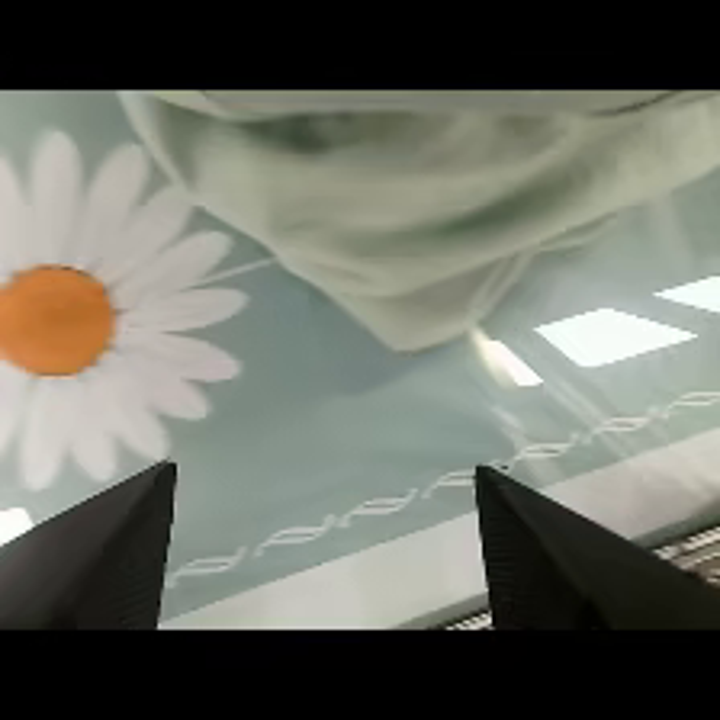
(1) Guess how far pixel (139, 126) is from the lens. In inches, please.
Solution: The camera is 9.2 inches from pixel (139, 126).
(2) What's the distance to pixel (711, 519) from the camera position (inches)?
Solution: 14.2 inches, roughly.
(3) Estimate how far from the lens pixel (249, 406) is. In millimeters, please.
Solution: Pixel (249, 406) sits about 277 millimeters away.
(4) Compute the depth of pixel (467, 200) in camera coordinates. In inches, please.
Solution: Depth: 10.5 inches.
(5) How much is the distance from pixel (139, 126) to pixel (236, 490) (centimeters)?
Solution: 13.3 centimeters or so.
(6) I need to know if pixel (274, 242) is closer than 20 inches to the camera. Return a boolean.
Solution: true
